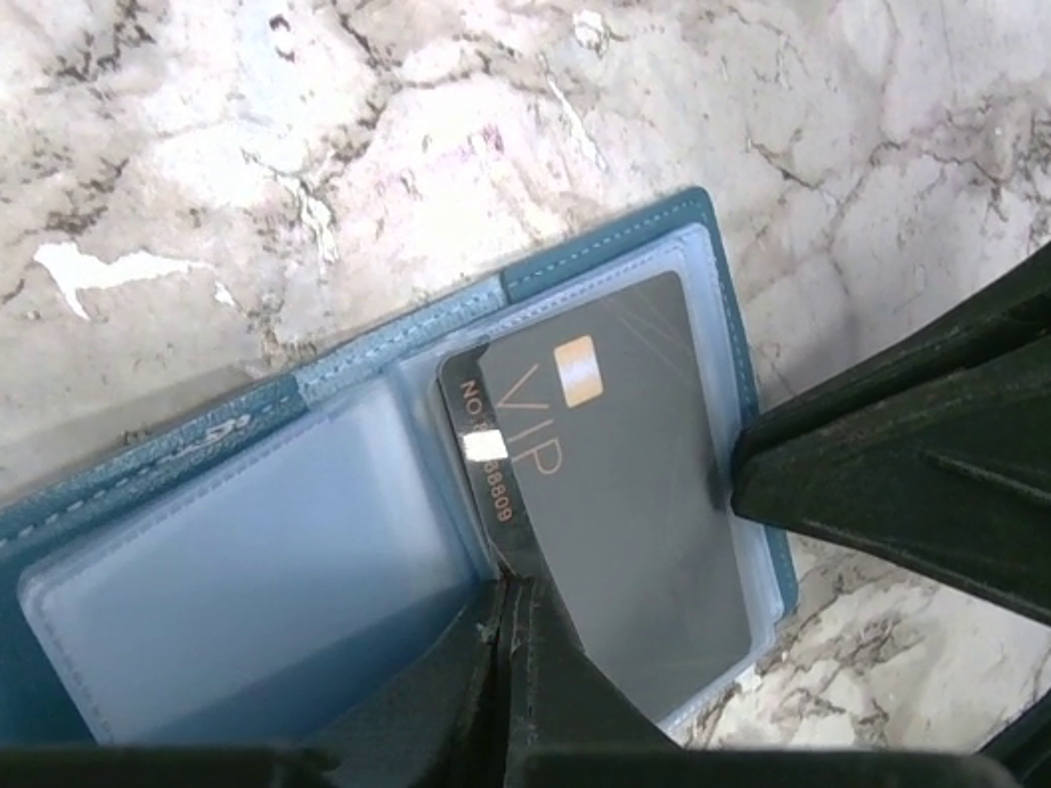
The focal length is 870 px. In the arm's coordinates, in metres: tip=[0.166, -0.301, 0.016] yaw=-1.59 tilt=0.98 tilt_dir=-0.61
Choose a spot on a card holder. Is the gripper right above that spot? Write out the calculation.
Card holder: pixel (124, 671)
Going straight down, the gripper lands at: (479, 586)
Offset right in the picture ≈ -0.063 m
Offset up in the picture ≈ 0.001 m
Picture right, in the arm's axes = (cos(yaw), sin(yaw)) = (cos(-1.59), sin(-1.59)) = (-0.019, -1.000)
Picture up, in the arm's axes = (-sin(yaw), cos(yaw)) = (1.000, -0.019)
Move = offset right × picture right + offset up × picture up = -0.063 × (-0.019, -1.000) + 0.001 × (1.000, -0.019) = (0.002, 0.063) m
Target = tip + move = (0.166, -0.301) + (0.002, 0.063) = (0.168, -0.238) m
Length of the move = √(0.002² + 0.063²) = 0.063 m
Lined up (within 0.02 m)? 0.063 ≥ 0.02, so no
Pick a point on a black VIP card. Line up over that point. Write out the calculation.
Black VIP card: pixel (576, 402)
Going straight down, the gripper lands at: (479, 586)
Offset right in the picture ≈ 0.014 m
Offset up in the picture ≈ 0.033 m
Picture right, in the arm's axes = (cos(yaw), sin(yaw)) = (cos(-1.59), sin(-1.59)) = (-0.019, -1.000)
Picture up, in the arm's axes = (-sin(yaw), cos(yaw)) = (1.000, -0.019)
Move = offset right × picture right + offset up × picture up = 0.014 × (-0.019, -1.000) + 0.033 × (1.000, -0.019) = (0.033, -0.015) m
Target = tip + move = (0.166, -0.301) + (0.033, -0.015) = (0.199, -0.316) m
Length of the move = √(0.033² + (-0.015)²) = 0.036 m
Lined up to begin with (within 0.02 m)? 0.036 ≥ 0.02, so no
